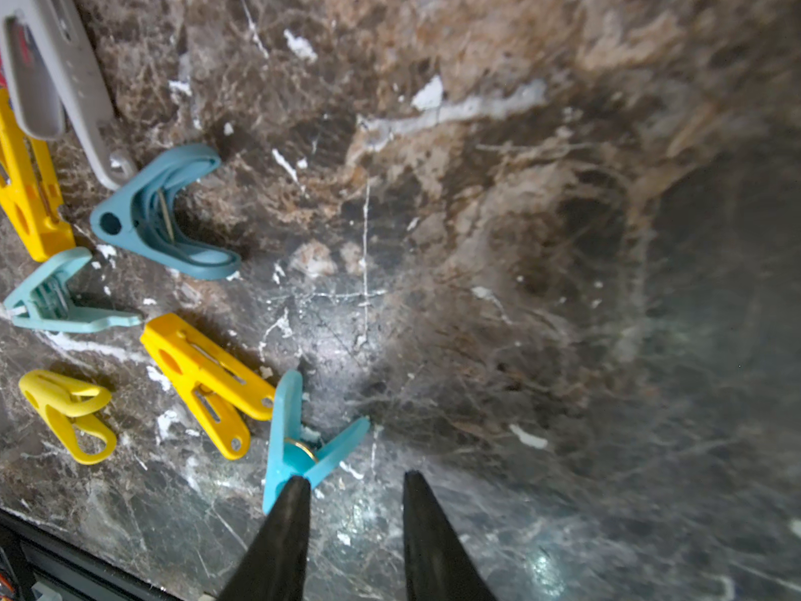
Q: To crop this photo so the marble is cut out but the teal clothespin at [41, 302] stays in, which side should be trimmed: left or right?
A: Right
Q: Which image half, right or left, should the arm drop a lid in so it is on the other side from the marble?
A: Left
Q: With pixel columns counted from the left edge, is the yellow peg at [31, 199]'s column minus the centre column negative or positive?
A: Negative
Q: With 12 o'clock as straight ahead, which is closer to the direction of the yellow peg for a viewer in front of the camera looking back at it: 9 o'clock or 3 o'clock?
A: 3 o'clock
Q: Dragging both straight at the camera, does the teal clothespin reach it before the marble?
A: No
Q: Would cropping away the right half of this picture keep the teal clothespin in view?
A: Yes
